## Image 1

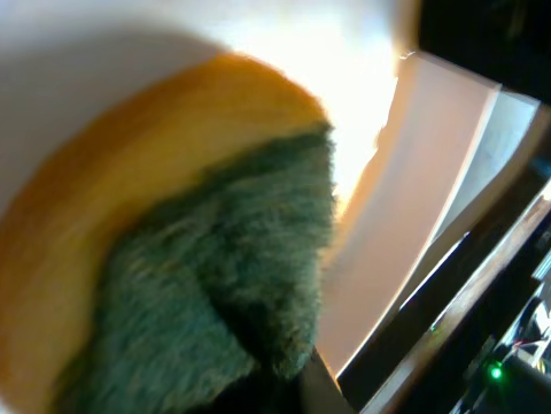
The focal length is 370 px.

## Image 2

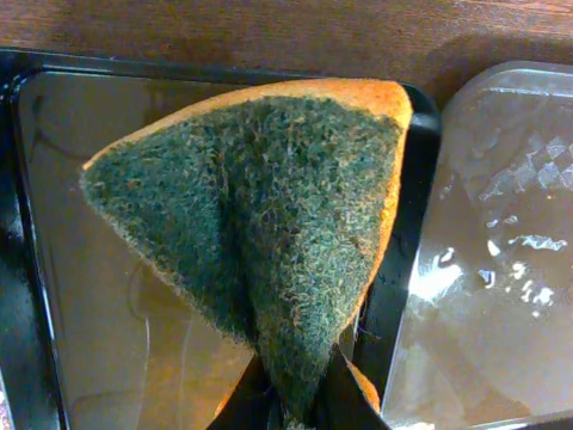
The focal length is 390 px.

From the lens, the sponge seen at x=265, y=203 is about 7.3 centimeters away.
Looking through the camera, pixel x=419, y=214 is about 18.4 centimeters away.
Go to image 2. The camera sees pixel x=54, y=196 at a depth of 18.5 centimeters.
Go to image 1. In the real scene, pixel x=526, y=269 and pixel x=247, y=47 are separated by 35.2 centimeters, point to point.
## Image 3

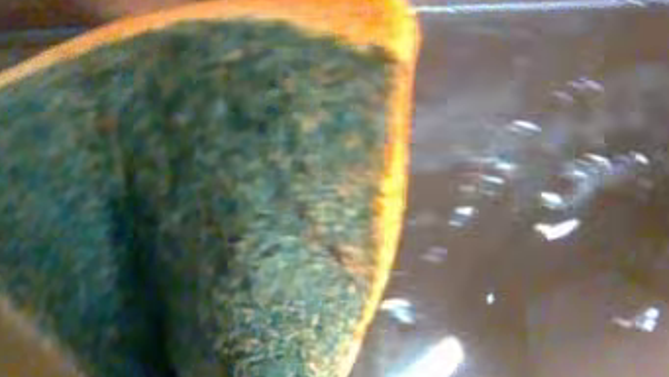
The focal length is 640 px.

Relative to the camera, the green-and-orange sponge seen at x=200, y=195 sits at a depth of 7.2 centimeters.
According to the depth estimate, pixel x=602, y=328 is 30.5 centimeters from the camera.
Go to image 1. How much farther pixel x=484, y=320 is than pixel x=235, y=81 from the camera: 23.6 centimeters.
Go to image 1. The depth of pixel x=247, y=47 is 7.5 centimeters.
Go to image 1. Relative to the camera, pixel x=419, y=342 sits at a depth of 18.2 centimeters.
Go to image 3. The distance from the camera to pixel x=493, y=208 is 26.4 centimeters.
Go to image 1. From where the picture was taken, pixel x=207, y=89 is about 6.8 centimeters away.
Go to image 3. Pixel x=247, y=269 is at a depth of 7.3 centimeters.
